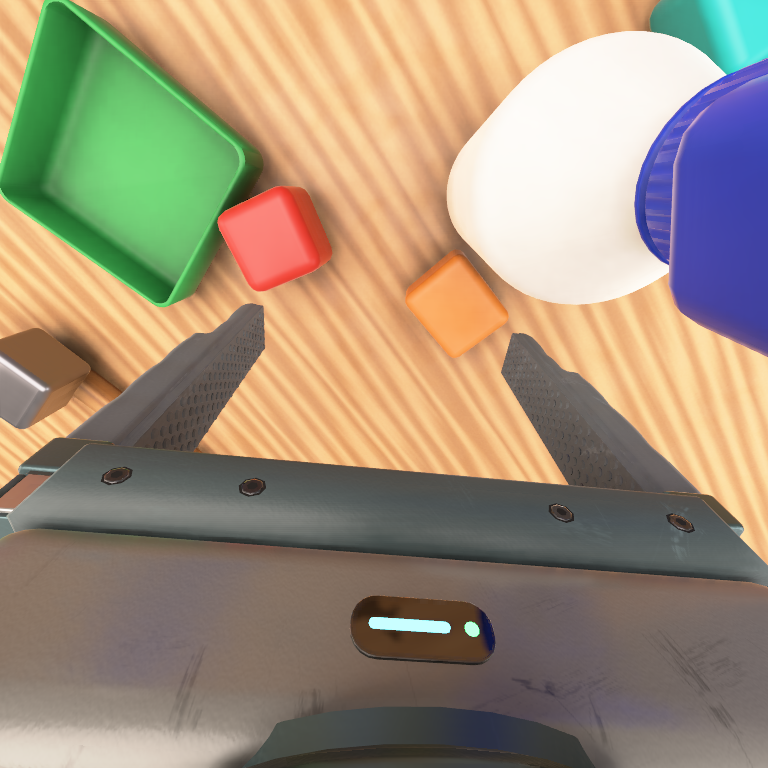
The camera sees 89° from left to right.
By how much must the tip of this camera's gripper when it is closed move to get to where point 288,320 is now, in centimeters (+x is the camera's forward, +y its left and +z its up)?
(9.1, 7.5, 2.5)

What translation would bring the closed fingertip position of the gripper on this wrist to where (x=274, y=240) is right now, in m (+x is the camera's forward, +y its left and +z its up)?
(0.018, 0.065, 0.060)

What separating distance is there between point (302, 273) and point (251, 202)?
1.83 inches

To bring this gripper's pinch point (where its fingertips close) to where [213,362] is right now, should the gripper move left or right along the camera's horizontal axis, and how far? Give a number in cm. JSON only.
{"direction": "left", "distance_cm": 6.3}

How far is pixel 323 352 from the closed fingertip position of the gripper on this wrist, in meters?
0.112

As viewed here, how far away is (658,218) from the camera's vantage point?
65 mm

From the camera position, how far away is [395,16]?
0.215 meters

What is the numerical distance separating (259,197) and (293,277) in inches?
1.82

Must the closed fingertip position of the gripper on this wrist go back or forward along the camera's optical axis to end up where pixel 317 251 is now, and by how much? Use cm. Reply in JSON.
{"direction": "forward", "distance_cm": 2.5}

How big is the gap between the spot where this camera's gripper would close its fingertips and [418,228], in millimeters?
100

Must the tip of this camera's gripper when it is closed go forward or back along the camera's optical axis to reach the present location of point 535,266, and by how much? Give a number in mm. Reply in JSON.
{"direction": "back", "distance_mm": 92}

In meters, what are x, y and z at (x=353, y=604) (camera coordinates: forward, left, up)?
(0.053, 0.004, -0.030)

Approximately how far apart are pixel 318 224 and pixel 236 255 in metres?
0.056

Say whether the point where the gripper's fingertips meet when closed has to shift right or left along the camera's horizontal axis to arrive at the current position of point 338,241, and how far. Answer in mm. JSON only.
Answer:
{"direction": "left", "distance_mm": 33}

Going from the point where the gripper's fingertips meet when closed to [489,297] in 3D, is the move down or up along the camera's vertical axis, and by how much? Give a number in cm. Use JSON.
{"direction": "up", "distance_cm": 3.1}

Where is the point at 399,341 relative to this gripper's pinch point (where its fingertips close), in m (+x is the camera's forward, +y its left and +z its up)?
(0.091, -0.010, 0.009)

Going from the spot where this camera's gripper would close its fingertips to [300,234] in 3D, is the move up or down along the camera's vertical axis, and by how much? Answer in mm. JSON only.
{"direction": "up", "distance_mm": 63}

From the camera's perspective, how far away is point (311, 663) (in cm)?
4.6

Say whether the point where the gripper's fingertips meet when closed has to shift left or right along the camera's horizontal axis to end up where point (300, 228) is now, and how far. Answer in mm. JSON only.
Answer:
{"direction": "left", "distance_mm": 50}

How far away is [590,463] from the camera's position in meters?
0.125
